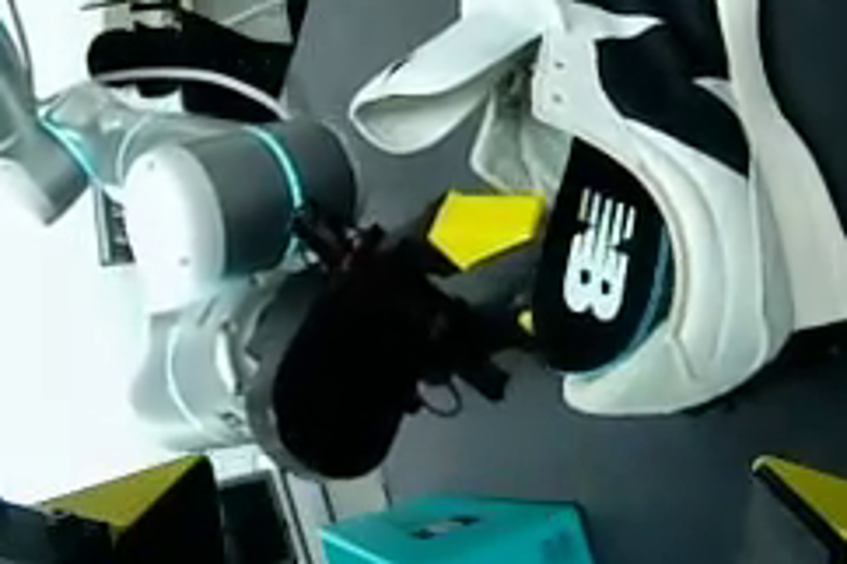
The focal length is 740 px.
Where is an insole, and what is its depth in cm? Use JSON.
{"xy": [603, 264], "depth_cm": 26.7}
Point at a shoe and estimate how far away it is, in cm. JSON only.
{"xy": [603, 50], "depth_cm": 28.1}
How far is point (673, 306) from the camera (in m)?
0.26
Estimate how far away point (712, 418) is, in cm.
36.7
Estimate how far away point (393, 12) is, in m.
0.69
